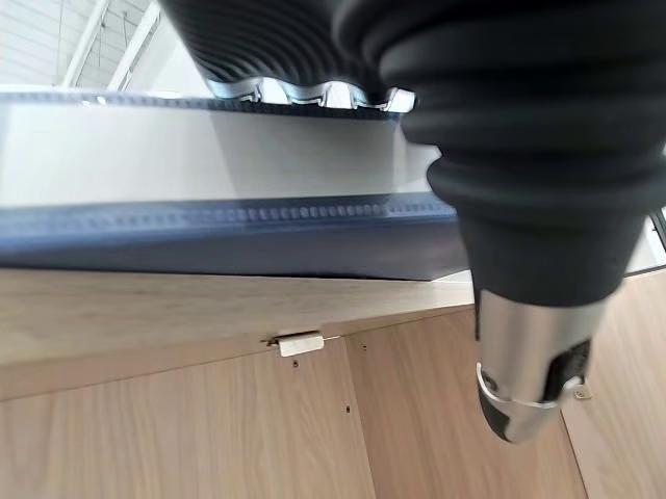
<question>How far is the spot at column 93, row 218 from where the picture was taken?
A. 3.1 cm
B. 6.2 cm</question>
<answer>B.</answer>
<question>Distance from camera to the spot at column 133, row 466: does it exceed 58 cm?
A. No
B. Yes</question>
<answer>A.</answer>
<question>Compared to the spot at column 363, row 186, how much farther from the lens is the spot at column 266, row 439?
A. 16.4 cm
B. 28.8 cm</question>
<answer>B.</answer>
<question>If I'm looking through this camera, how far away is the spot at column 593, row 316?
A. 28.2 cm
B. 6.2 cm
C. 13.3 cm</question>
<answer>B.</answer>
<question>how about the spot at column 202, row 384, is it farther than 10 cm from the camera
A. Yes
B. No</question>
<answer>A.</answer>
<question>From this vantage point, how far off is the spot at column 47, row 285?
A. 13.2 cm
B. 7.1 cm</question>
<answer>B.</answer>
